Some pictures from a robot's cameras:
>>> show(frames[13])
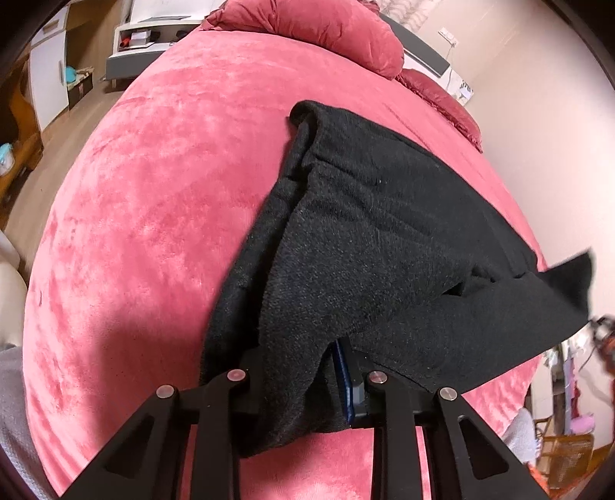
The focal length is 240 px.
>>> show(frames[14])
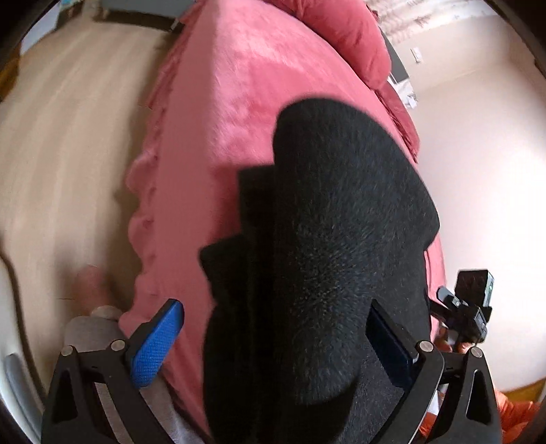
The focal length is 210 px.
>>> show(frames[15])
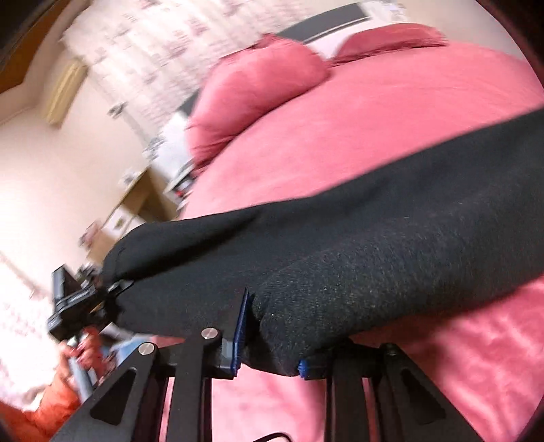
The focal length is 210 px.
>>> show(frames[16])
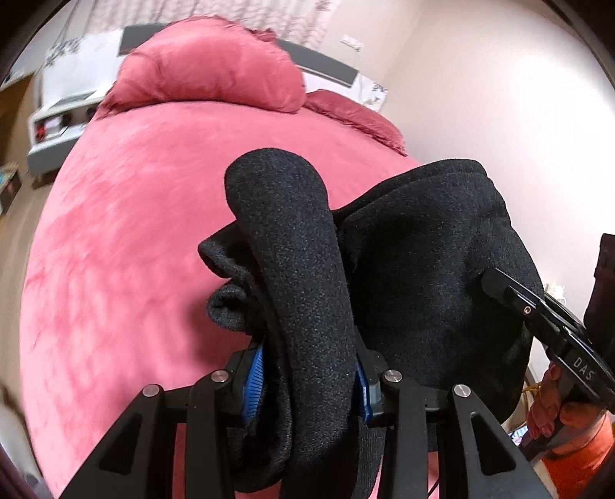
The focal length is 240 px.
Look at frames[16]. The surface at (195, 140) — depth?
16.7 inches.
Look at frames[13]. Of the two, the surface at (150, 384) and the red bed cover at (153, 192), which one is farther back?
The red bed cover at (153, 192).
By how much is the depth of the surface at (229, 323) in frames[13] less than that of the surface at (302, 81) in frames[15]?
23.9 inches.
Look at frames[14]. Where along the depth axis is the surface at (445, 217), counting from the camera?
68.3 inches.
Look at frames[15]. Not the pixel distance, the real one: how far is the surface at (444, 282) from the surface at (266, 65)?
40.4 inches.
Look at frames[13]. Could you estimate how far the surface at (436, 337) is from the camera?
5.9 inches.
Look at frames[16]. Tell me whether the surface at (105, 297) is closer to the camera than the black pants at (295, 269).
Nope.
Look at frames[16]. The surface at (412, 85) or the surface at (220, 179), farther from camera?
The surface at (412, 85).
